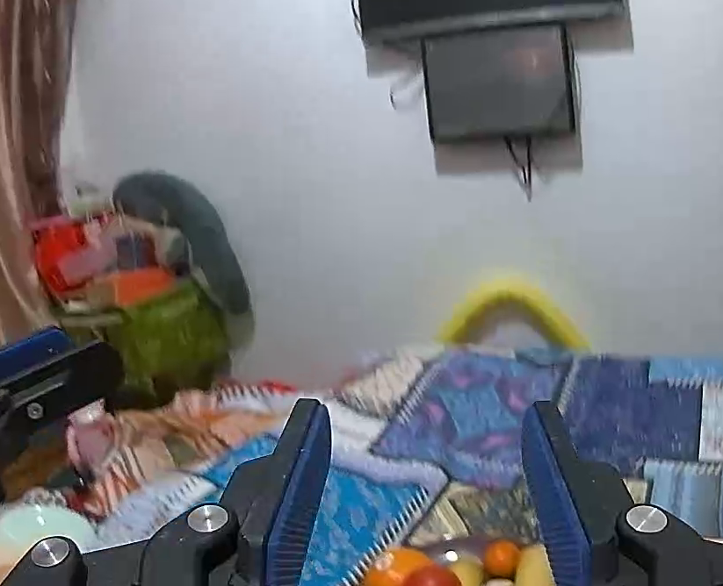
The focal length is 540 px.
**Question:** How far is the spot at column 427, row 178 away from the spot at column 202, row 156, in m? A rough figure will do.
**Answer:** 0.8

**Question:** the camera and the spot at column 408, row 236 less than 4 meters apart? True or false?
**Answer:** True

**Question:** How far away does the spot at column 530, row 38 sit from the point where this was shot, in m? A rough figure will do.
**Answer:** 1.2

